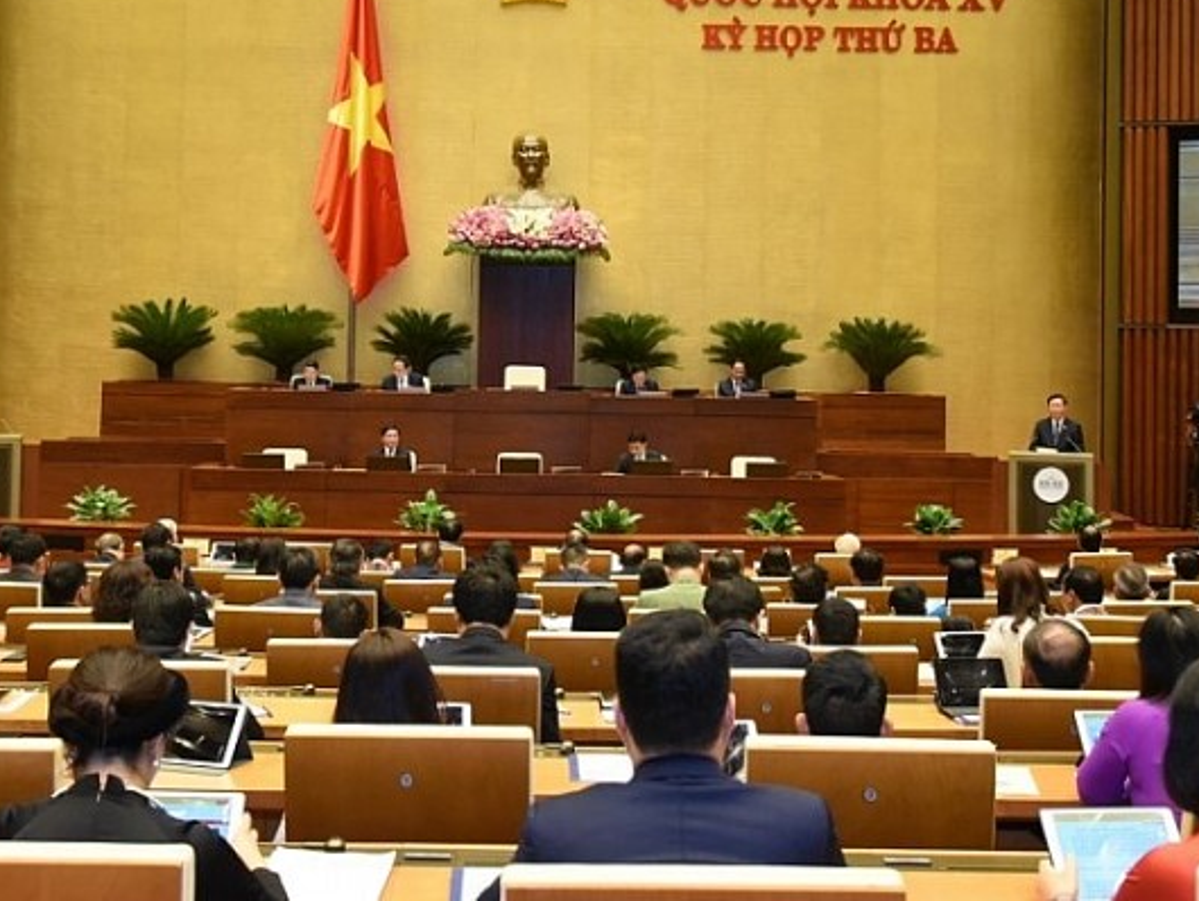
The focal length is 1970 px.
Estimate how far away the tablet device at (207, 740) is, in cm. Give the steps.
Edges: (165, 752), (251, 752)
Actual size ≈ 18.9 cm
Size in the image = 251 - 165 = 86 px
Depth = focal length · actual size / size in the image = 1970 · 18.9 / 86 = 432.9 cm
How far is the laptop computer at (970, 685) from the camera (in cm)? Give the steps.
Edges: (934, 684), (1007, 684)
Actual size ≈ 20.1 cm
Size in the image = 1007 - 934 = 73 px
Depth = focal length · actual size / size in the image = 1970 · 20.1 / 73 = 542.4 cm
